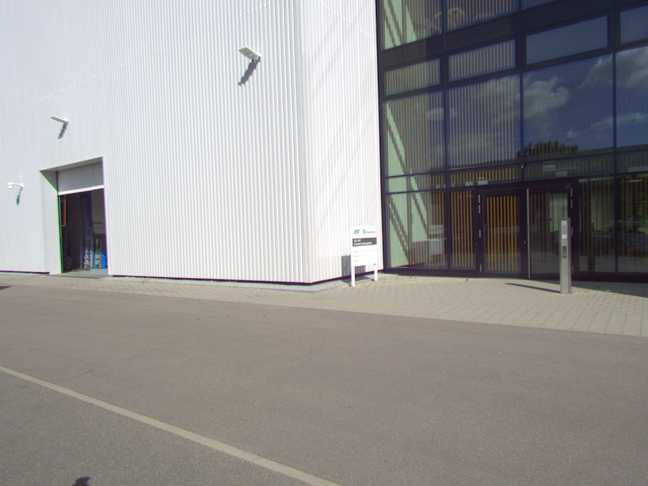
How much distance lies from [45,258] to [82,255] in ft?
12.5

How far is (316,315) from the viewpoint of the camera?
8004 millimetres

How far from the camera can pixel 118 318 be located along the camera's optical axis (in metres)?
8.95

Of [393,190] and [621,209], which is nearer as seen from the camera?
[621,209]

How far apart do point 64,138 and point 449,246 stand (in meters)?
15.4

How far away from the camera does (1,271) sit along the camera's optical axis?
2255cm

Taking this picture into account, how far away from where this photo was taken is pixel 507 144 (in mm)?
12302

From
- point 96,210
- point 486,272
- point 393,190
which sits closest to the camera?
point 486,272

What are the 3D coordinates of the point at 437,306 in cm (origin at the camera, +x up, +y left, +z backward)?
(-113, -210, -844)

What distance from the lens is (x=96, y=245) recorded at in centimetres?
2456

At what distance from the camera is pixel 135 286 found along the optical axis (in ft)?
46.4

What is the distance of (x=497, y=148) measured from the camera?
488 inches

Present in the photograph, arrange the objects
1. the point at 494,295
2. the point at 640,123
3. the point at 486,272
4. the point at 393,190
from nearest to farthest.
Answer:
the point at 494,295
the point at 640,123
the point at 486,272
the point at 393,190

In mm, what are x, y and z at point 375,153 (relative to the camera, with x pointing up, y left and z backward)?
(2719, -1611, -14304)

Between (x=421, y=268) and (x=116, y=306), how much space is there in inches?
393

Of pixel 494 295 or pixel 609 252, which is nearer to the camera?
pixel 494 295

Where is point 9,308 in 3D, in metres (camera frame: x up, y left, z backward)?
(-1.53, 7.52, -11.15)

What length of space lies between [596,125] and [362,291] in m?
6.91

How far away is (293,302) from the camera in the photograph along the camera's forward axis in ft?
31.7

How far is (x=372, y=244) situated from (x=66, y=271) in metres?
16.6

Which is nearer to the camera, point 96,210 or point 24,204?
point 24,204

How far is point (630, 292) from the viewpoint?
9.05 metres

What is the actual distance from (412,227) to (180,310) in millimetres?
7374
